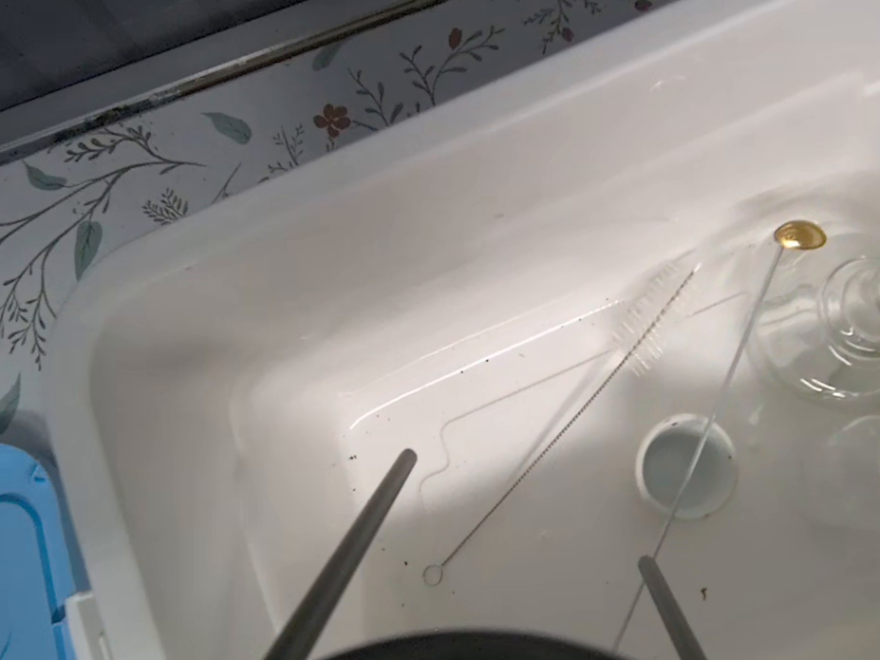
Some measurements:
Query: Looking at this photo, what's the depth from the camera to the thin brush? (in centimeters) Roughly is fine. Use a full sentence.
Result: The photo places the thin brush at a depth of 32 cm.
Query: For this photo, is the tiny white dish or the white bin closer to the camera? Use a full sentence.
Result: In this photo, of the tiny white dish and the white bin, the one closer to the camera is the white bin.
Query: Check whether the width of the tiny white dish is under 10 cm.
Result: yes
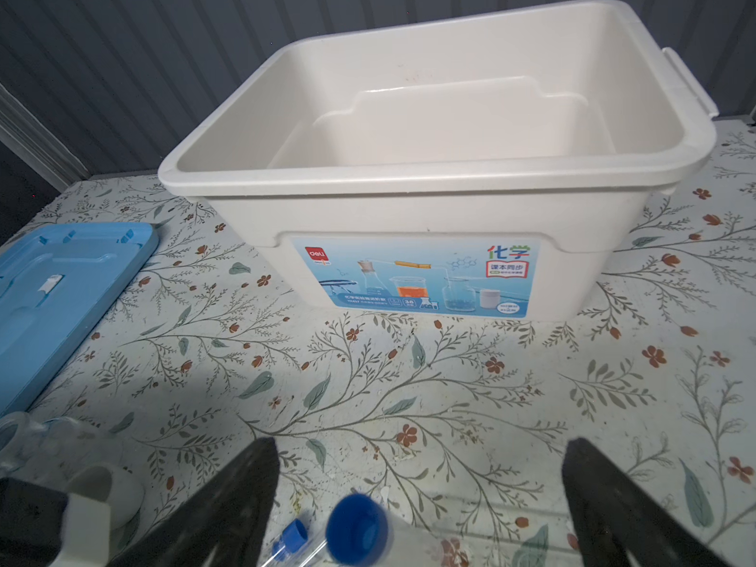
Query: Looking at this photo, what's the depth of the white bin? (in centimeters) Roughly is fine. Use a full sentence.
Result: The photo places the white bin at a depth of 19 cm.
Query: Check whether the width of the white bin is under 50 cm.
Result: yes
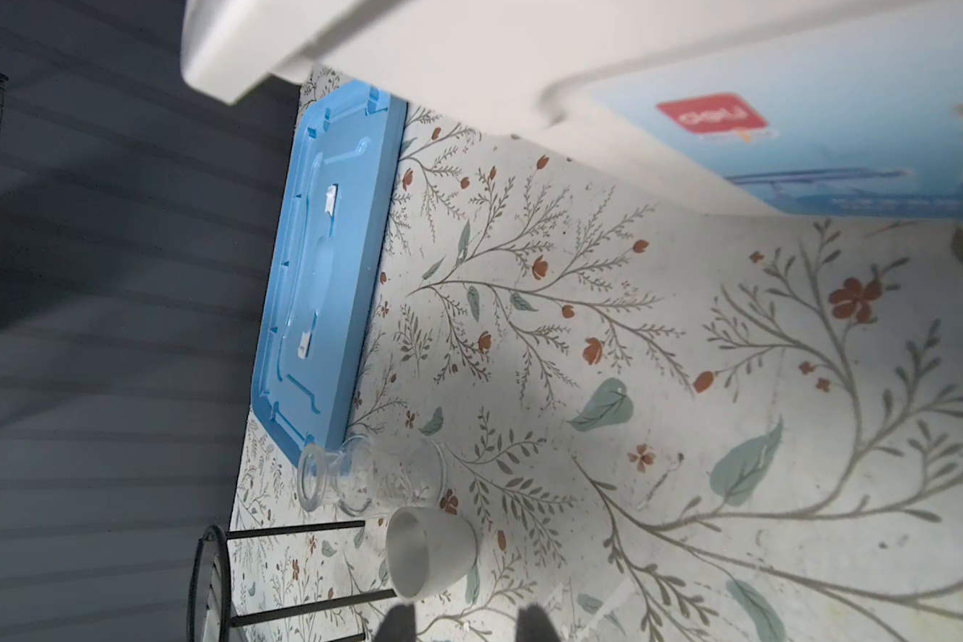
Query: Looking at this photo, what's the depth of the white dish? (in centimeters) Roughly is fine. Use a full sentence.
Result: The photo places the white dish at a depth of 24 cm.
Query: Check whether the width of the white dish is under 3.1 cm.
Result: no
